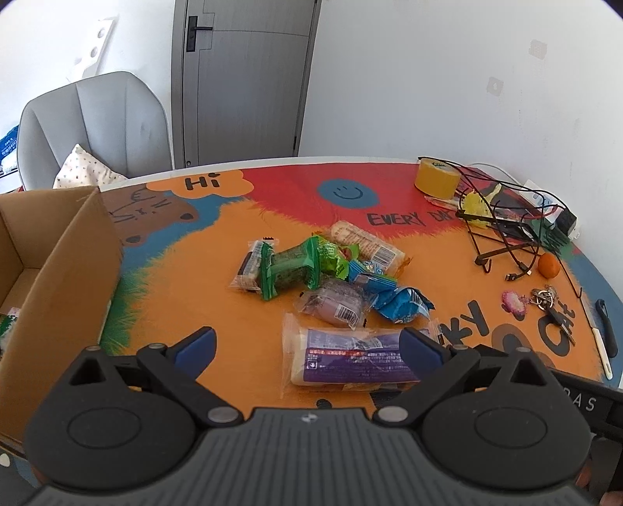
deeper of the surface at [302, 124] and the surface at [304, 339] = The surface at [302, 124]
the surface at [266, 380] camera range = 19.9 centimetres
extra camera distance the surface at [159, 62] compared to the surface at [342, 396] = 100.9 centimetres
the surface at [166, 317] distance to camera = 22.5 centimetres
